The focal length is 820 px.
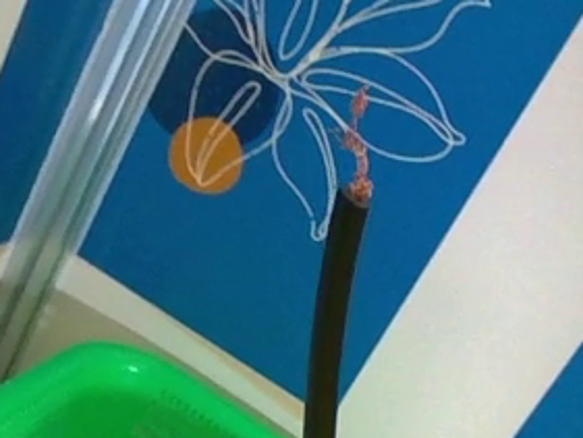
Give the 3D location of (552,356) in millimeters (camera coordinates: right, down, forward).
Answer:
(191, 100, 591)

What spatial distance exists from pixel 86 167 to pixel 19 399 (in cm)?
19.2

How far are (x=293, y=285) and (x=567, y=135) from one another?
23.1cm

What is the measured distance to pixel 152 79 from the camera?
0.63 metres

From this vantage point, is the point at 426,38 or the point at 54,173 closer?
the point at 426,38

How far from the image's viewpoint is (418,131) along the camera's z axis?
588 mm

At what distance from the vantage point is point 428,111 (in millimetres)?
584

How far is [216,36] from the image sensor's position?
0.62 meters

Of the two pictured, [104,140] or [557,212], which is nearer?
[557,212]

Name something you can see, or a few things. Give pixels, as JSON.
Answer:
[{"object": "black cable", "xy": [326, 358]}]

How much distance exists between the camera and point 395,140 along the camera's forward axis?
59.5 cm

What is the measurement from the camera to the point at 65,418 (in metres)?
0.61

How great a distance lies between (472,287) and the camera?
59.9 cm

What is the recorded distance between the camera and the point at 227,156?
0.63 meters

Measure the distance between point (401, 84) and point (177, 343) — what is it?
0.917ft

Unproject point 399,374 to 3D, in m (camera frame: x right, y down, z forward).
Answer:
(0.083, 0.120, 0.627)

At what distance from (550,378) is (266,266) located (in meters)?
0.23
